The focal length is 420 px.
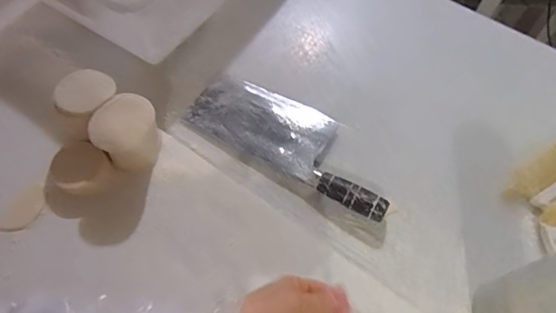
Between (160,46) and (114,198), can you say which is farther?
(160,46)

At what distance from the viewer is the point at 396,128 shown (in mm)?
608

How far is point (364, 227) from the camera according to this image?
0.532 metres

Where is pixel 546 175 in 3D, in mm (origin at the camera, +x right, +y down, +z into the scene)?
(356, 26, 559)

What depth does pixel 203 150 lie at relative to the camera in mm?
575

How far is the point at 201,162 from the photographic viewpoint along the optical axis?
0.563 metres

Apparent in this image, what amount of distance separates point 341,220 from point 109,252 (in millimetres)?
289

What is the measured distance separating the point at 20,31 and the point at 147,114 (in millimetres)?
360

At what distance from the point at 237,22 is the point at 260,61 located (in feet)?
0.451

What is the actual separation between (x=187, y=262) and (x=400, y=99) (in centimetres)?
38.0

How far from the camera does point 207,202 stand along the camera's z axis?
53.5 centimetres

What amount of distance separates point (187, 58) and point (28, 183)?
0.284 metres

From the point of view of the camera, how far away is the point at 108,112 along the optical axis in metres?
0.487

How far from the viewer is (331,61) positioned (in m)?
0.669

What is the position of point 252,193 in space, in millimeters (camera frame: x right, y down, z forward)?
(-33, 48, 543)

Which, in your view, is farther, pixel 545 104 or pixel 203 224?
pixel 545 104

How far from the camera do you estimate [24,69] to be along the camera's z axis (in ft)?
2.214

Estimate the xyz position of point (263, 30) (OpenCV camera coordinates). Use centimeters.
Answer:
(-2.4, -20.4, 68.3)

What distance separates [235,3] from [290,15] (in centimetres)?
11.0

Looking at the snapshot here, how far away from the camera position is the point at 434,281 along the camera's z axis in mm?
509

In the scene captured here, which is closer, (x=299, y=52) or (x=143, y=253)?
(x=143, y=253)
